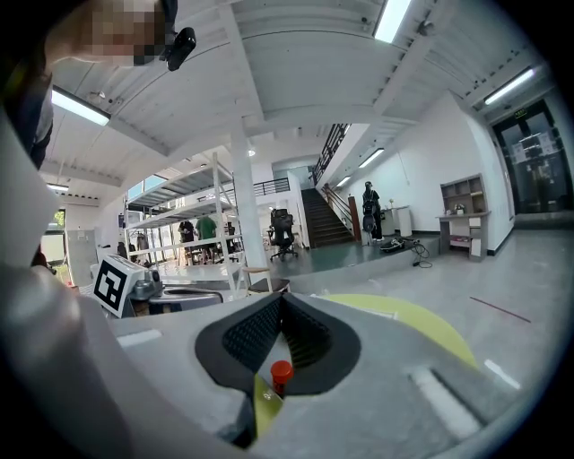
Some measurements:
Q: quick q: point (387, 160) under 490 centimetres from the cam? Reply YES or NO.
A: YES
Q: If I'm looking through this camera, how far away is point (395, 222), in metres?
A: It's roughly 3.145 metres from the lens.
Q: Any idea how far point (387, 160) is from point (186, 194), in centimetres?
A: That's roughly 496.9 centimetres.
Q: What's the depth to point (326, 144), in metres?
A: Roughly 4.773 metres from the viewpoint.
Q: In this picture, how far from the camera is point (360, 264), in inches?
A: Point (360, 264) sits about 72.7 inches away.
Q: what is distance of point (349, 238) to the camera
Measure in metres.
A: The camera is 3.782 metres from point (349, 238).
